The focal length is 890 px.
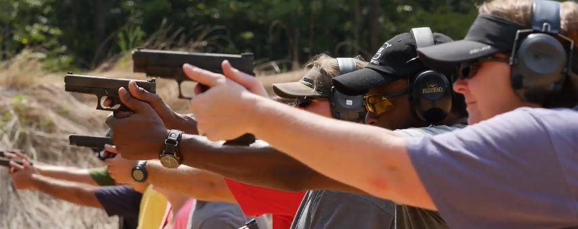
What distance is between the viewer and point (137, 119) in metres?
2.92

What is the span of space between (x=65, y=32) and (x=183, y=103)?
13387 mm

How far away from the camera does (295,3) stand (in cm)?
1938

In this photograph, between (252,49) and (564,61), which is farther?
(252,49)

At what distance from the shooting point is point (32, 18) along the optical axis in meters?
22.0

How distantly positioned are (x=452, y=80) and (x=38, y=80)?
8.27 m

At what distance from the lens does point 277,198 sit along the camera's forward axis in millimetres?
3764

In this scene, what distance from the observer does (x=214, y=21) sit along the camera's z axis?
22156 millimetres

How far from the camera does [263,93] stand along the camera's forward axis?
2.38m

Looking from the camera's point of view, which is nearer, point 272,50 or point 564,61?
point 564,61

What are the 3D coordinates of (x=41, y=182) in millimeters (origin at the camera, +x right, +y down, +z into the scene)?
(-1905, 526, 6832)

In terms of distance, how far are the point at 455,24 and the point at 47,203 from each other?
11249 millimetres

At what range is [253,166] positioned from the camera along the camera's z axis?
9.04 feet

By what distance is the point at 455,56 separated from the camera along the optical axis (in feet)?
7.74

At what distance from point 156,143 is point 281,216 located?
1205 millimetres

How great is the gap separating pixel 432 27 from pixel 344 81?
52.8 feet

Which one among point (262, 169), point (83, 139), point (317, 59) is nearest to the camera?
point (262, 169)

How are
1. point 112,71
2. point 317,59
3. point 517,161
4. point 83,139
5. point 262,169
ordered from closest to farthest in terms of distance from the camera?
1. point 517,161
2. point 262,169
3. point 317,59
4. point 83,139
5. point 112,71

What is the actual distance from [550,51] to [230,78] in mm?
830

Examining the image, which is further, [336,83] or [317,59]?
[317,59]

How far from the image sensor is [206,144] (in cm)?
284

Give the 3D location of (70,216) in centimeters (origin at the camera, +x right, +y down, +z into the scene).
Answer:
(-219, 102, 889)

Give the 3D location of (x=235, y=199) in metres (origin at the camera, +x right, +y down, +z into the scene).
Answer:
(-0.24, 0.38, 3.97)
